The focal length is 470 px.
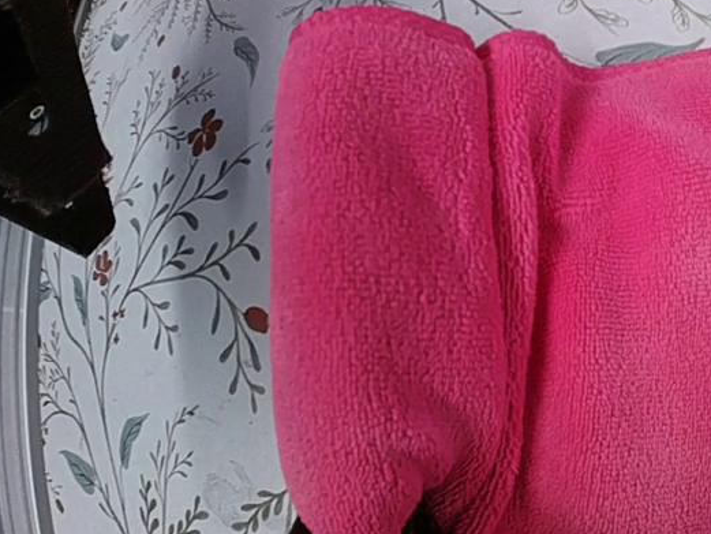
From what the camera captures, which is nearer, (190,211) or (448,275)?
(448,275)

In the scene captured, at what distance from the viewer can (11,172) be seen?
0.075 m

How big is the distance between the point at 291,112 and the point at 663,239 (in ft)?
0.274

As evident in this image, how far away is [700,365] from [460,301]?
54 millimetres

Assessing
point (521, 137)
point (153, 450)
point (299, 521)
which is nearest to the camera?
point (299, 521)

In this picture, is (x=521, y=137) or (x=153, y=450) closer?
(x=521, y=137)

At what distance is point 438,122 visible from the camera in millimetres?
89

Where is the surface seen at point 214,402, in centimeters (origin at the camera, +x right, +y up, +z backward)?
(-4.6, -4.4, -14.4)

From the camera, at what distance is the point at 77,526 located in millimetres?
167

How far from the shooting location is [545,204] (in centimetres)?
9.8

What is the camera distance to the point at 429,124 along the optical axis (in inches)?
3.48

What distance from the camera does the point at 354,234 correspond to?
0.082 metres

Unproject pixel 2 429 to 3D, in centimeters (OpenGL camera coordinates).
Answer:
(-21.5, -9.8, -21.4)

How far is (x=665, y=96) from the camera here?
91mm

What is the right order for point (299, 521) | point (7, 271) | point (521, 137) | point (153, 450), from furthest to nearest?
1. point (7, 271)
2. point (153, 450)
3. point (521, 137)
4. point (299, 521)

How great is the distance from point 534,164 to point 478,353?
45 mm

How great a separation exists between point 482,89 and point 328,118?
37 millimetres

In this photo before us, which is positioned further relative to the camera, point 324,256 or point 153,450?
point 153,450

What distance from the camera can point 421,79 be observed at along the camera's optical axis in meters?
0.089

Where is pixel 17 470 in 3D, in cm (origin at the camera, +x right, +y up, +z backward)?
(-19.4, -11.5, -19.9)

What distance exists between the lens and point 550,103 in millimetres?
98

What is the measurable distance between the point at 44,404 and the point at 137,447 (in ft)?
0.273

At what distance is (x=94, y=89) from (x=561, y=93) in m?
0.255
